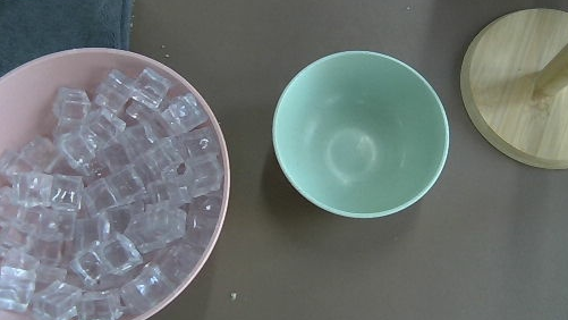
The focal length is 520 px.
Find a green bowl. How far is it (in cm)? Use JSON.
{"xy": [361, 124], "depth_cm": 44.4}
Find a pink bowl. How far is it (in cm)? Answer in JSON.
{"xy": [14, 111], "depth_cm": 38.7}
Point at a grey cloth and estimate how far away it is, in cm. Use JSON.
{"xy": [39, 18], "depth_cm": 47.5}
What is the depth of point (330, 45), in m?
0.481
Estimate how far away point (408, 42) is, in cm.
48.3
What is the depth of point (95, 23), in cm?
47.3
